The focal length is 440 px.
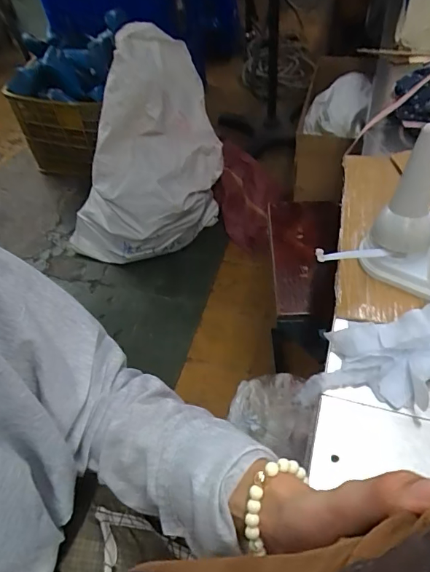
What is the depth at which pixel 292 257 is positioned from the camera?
87.4cm

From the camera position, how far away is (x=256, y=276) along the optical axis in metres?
1.625

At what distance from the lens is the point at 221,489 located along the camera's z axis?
26.6 centimetres

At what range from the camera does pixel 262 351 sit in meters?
1.383

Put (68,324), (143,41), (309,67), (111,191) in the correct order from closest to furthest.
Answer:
(68,324) → (143,41) → (111,191) → (309,67)

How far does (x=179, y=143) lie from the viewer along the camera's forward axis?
4.798 feet

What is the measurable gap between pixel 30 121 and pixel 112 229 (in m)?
0.630

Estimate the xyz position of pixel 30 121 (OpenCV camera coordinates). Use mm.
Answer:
(-730, -655, 1764)

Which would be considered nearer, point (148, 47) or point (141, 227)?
point (148, 47)

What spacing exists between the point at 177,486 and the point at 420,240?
1.250ft

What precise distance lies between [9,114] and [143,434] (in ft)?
8.065

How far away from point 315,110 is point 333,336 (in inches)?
45.90

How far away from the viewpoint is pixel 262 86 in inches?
88.98

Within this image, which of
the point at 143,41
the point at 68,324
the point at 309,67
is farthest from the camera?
the point at 309,67

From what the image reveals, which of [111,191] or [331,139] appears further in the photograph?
[111,191]

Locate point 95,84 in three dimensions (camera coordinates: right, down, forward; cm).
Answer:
(-42.6, -71.8, 158.0)

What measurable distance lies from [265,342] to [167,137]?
2.394ft

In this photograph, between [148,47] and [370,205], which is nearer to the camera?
[370,205]

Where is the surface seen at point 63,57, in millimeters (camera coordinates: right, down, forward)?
(-535, -807, 1566)

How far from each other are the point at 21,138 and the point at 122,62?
113.2 cm

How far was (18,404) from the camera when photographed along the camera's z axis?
0.861 ft

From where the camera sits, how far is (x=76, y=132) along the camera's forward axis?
173.1 centimetres

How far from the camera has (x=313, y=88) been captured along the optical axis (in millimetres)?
1669
